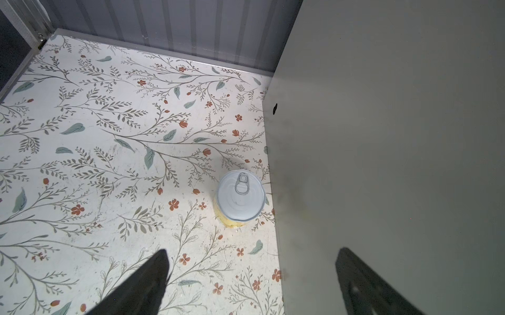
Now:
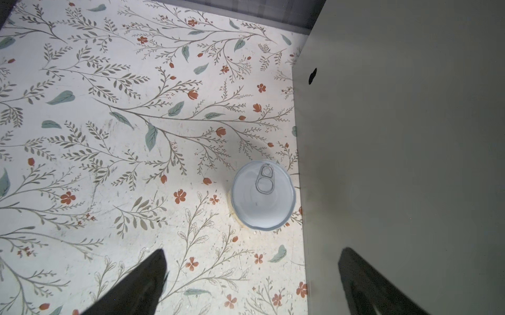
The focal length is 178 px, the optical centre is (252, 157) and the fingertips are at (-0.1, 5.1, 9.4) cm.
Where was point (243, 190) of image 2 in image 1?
[225, 194]
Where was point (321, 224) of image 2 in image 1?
[290, 221]
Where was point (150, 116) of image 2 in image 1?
[148, 141]
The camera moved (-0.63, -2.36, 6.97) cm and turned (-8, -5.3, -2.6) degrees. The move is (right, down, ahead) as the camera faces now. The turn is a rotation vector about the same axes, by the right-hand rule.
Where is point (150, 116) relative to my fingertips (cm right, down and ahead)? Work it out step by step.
In image 1: (148, 141)
Lens distortion: small
With the camera's turn undone = (148, 141) rotated by (8, 5.3, 2.6) degrees = (168, 113)
Parallax in x = 168 - 150 = 18 px
Pixels from centre = 168 - 252 = -84 px
Depth = (focal length * move right - pixels from centre * move ahead) / parallax = (178 * (-0.63) - (-84) * 6.97) / 18 = (-112.14 - (-585.48)) / 18 = 473.34 / 18 = 26.3 cm
Right of the camera ≈ -15.2 cm
Down from the camera ≈ -5.8 cm
Offset = (right, down, depth) - fingertips = (-15.2, -5.8, 26.3) - (-0.1, 5.1, 9.4) = (-15.1, -10.9, 16.9) cm
Would the fingertips close on that exact spot? no
